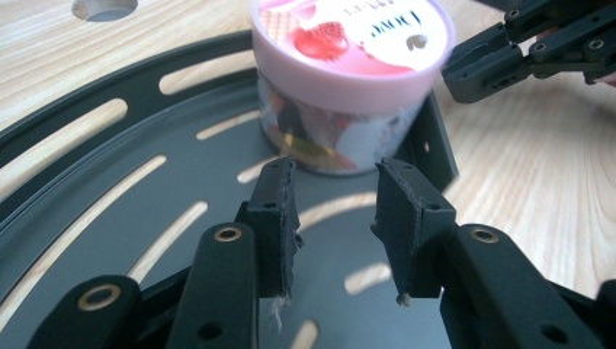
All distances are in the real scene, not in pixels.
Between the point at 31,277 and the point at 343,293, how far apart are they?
0.14 meters

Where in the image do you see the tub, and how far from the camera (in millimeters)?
(349, 71), 126 millimeters

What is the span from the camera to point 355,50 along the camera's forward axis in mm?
133

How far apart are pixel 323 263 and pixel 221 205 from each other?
0.06 m

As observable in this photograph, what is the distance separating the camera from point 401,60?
0.13 metres

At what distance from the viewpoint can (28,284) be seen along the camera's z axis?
0.14 m

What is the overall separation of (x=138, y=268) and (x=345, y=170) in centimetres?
11.4

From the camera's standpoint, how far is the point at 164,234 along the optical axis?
0.508 ft

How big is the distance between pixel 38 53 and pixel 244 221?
0.813 ft

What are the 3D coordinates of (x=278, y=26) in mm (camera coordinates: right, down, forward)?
(-13, -65, 138)

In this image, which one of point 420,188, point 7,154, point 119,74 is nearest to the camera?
point 420,188

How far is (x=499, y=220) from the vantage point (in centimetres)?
17.6

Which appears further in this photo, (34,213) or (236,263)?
(34,213)

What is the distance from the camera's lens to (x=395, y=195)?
90 millimetres

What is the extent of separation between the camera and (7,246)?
5.68 inches

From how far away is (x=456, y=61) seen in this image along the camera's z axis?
0.634 feet

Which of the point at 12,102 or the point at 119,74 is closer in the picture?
the point at 119,74

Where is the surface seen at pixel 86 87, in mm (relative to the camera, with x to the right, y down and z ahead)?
(-108, -42, 152)
